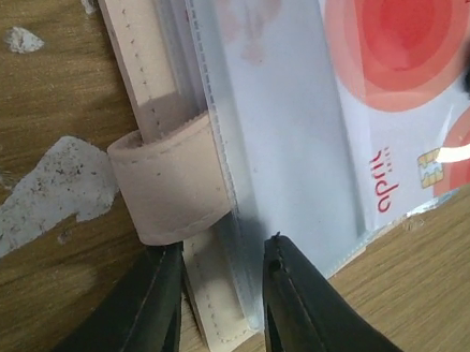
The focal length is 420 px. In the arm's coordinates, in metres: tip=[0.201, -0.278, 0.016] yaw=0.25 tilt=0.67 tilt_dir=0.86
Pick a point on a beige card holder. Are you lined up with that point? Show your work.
Beige card holder: pixel (166, 165)
Where the gripper would land if it went straight down: (219, 263)
Offset right in the image: about -0.014 m
Offset up in the image: about 0.025 m
Image right, in the arm's axes = (cos(yaw), sin(yaw)) = (cos(0.25), sin(0.25)) = (0.969, 0.247)
Image up, in the arm's axes = (-sin(yaw), cos(yaw)) = (-0.247, 0.969)
Move = offset right * image right + offset up * image up = -0.014 * (0.969, 0.247) + 0.025 * (-0.247, 0.969) = (-0.020, 0.021) m
Target = tip + move = (0.201, -0.278) + (-0.020, 0.021) = (0.181, -0.257) m
Distance to move = sqrt((-0.020)^2 + 0.021^2) = 0.029 m
Lined up (within 0.02 m)? 0.029 >= 0.02, so no
